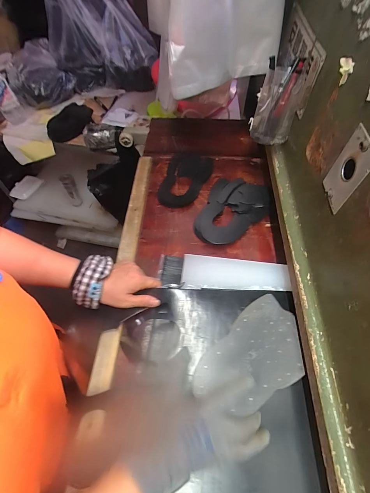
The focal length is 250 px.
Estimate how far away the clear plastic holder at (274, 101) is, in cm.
48.4
